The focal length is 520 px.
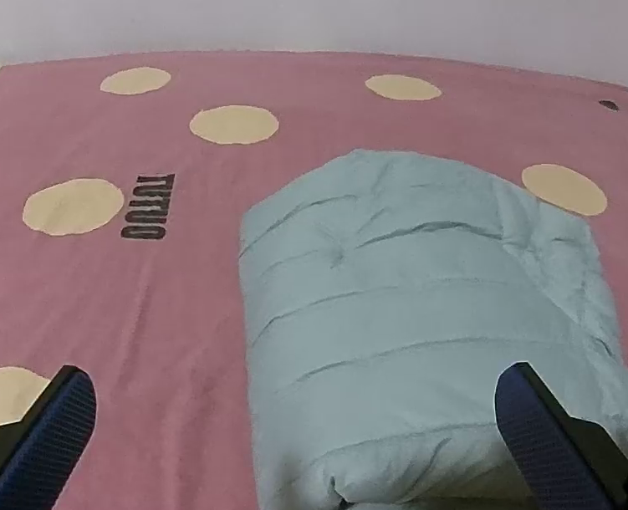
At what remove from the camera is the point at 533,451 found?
0.10 meters

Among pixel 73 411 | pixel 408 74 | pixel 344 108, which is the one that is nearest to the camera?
pixel 73 411

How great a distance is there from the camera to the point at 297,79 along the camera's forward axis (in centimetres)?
72.9

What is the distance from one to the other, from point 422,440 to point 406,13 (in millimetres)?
770

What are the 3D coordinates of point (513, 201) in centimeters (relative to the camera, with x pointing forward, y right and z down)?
(38.2, 15.7, -4.1)

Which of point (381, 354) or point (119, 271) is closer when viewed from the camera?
point (381, 354)

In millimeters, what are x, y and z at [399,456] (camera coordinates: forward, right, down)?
(208, 37, 86)

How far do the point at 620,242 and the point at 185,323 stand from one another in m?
0.43

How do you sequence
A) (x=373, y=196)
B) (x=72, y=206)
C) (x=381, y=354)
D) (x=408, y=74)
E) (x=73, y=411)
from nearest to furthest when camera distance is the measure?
(x=73, y=411)
(x=381, y=354)
(x=373, y=196)
(x=72, y=206)
(x=408, y=74)

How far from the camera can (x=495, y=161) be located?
57.6 cm

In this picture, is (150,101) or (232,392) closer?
(232,392)

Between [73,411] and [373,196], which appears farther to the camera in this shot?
[373,196]

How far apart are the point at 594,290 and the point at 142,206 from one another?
40.4 centimetres

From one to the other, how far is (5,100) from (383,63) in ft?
2.00

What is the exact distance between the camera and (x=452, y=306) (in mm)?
280

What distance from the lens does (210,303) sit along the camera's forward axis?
0.39 metres

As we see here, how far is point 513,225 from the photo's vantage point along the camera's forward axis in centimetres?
36.3

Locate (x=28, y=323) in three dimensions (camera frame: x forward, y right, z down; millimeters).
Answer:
(354, -221, 55)

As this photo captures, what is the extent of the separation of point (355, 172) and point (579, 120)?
1.614 feet

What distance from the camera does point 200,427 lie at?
0.30m

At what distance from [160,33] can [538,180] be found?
65.9 centimetres

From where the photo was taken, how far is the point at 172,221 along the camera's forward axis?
18.47 inches

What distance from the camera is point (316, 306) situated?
0.982 feet
